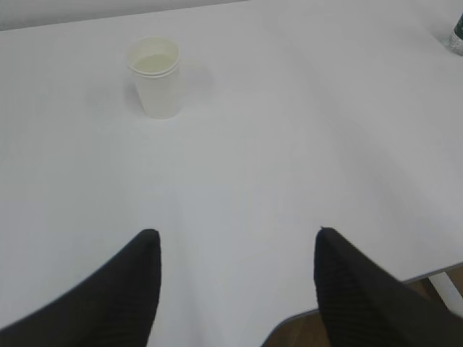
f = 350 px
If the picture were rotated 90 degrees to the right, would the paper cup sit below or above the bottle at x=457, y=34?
Above.
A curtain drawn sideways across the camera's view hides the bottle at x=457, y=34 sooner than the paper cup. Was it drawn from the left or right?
Right.
